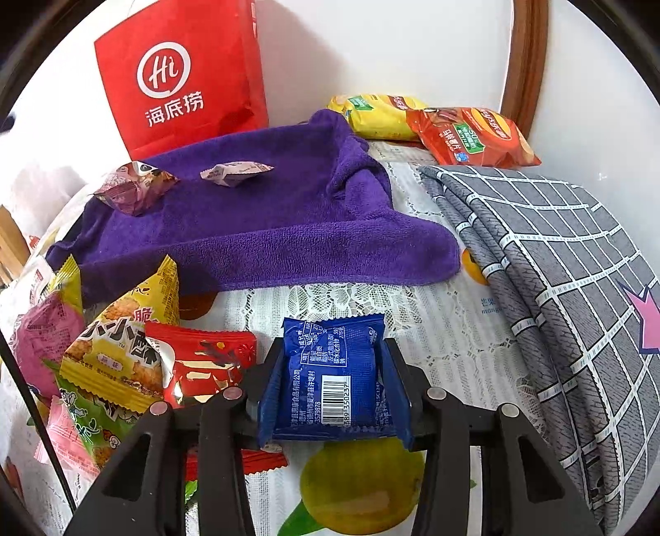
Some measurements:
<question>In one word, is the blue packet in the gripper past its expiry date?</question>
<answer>Unknown</answer>
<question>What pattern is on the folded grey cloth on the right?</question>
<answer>It has a grid of light lines forming checks.</answer>
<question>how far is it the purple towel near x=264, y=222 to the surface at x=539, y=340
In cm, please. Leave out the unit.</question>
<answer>20.1</answer>
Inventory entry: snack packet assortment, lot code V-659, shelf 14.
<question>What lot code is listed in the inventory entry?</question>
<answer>Lot code V-659</answer>
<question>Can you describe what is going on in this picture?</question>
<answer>A black gripper is positioned around a blue packet on a table covered with a patterned cloth. Colourful snack packets are piled on the left, with a purple towel behind them and a folded grey cloth on the right. A red bag and two more packets sit at the back.</answer>
